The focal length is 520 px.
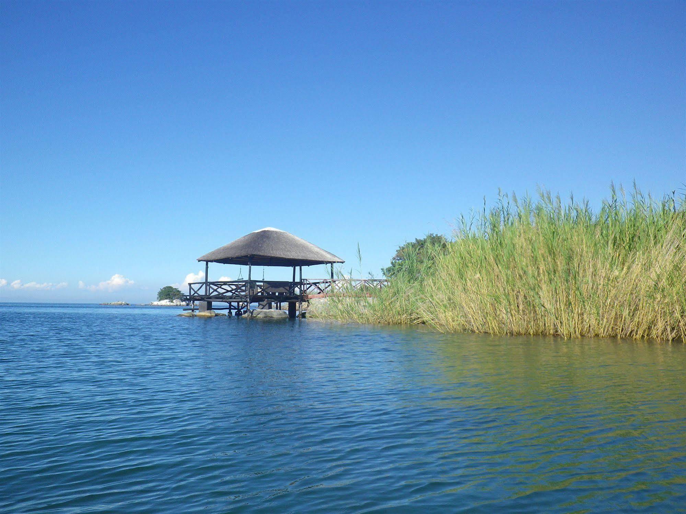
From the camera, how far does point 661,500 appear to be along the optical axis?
2.92 metres

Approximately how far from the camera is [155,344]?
551 inches

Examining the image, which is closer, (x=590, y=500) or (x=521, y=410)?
(x=590, y=500)

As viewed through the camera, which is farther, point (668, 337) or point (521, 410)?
point (668, 337)

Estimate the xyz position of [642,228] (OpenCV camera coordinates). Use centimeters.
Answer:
(625, -59, 1081)

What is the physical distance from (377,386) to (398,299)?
1148cm

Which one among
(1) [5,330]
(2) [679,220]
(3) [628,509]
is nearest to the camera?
(3) [628,509]

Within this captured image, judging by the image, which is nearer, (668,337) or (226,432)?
(226,432)

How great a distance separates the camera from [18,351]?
39.9 ft

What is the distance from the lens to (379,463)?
372 centimetres

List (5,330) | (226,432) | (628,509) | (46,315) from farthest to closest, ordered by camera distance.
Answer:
(46,315), (5,330), (226,432), (628,509)

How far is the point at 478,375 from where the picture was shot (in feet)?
23.6

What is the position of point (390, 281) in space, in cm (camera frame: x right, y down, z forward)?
(166, 86, 1805)

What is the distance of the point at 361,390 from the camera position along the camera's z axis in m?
6.54

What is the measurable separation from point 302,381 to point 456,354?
3.36 meters

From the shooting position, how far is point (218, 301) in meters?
28.3

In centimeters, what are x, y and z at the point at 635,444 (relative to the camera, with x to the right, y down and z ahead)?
(223, 144, 395)

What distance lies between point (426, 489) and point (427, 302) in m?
12.5

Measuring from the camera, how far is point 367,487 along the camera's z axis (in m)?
3.25

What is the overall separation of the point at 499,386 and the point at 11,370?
8.17 m

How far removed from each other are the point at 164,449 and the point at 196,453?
1.09 ft

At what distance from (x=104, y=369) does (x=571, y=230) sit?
9801mm

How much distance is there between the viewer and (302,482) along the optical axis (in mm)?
3365
